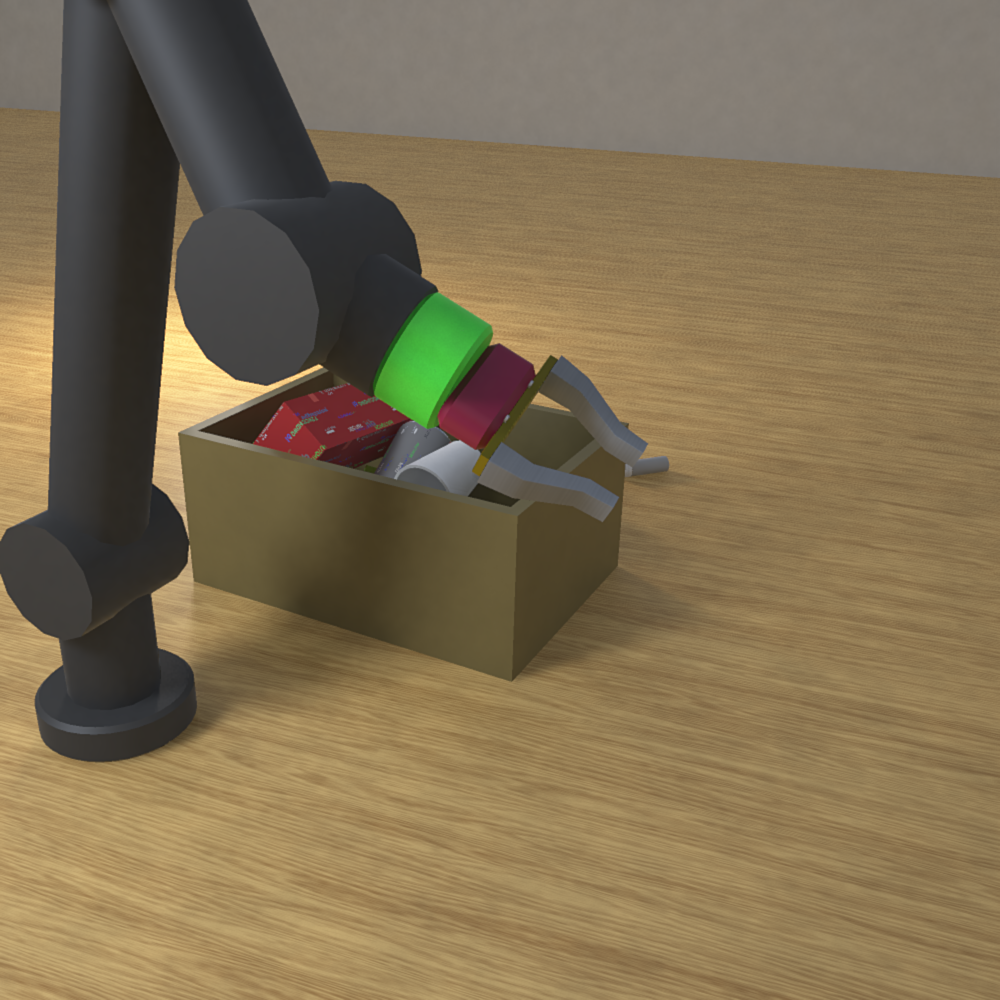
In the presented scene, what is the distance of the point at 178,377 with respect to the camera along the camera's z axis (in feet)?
5.823

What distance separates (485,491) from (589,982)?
639mm

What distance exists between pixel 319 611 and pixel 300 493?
127mm

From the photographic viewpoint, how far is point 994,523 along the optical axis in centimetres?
135.3

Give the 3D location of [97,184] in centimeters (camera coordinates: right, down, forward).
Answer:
(-25.4, -19.9, 69.8)

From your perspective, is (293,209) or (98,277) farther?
(98,277)

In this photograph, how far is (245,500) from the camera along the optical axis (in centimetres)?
109.4

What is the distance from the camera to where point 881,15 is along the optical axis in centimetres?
391.8

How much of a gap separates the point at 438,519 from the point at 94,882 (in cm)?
40.1

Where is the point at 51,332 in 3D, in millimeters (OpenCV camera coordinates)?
(-805, -301, 1982)

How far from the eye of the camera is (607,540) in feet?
3.866

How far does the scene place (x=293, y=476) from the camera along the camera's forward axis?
1052mm

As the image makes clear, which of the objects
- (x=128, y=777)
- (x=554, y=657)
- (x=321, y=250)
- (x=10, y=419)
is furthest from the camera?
(x=10, y=419)

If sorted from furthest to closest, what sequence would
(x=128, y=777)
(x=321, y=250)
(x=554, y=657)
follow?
(x=554, y=657)
(x=128, y=777)
(x=321, y=250)

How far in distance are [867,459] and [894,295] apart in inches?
38.98

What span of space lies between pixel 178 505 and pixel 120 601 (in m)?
0.499

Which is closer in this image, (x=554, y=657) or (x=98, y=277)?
(x=98, y=277)

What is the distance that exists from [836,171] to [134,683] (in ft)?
12.262

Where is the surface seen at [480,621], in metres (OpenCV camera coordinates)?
(-0.018, 0.111, 1.010)

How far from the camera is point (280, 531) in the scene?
42.81 inches

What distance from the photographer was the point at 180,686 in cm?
94.0

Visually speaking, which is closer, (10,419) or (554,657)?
(554,657)

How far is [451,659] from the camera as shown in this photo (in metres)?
1.044
